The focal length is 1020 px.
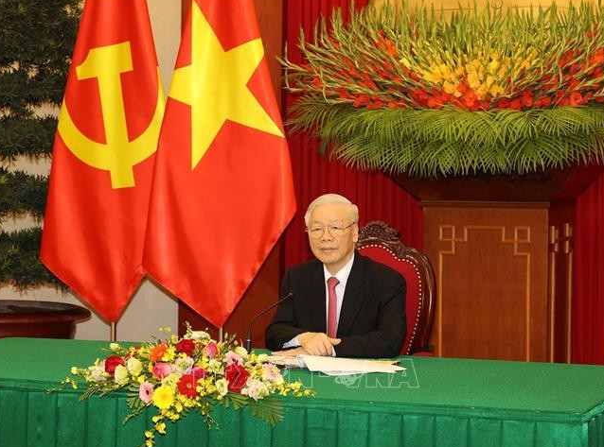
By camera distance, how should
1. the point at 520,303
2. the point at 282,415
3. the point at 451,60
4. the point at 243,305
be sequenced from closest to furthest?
the point at 282,415 < the point at 451,60 < the point at 520,303 < the point at 243,305

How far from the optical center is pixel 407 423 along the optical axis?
2487 mm

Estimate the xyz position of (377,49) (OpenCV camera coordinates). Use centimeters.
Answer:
(24, -56, 331)

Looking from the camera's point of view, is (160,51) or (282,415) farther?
(160,51)

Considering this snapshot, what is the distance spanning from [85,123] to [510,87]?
256 cm

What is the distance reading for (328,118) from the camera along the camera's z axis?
3.65 metres

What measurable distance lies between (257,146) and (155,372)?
252 cm

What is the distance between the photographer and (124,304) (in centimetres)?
511

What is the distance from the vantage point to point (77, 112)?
5.03 m

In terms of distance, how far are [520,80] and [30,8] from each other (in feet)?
8.61

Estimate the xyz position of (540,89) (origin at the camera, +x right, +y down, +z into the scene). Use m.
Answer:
(0.76, -0.43, 3.24)

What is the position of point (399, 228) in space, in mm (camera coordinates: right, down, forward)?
(569, 28, 5940)

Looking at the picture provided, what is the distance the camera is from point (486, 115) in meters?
3.20

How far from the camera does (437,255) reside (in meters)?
4.11

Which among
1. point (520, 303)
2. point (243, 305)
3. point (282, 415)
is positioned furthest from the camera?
point (243, 305)

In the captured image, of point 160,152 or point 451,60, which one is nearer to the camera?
point 451,60

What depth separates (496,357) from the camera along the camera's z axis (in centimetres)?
401

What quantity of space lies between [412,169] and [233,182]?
1481 millimetres

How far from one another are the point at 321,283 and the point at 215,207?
149 cm

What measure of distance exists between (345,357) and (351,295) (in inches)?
13.9

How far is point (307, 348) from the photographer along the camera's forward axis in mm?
3189

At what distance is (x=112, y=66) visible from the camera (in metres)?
5.15
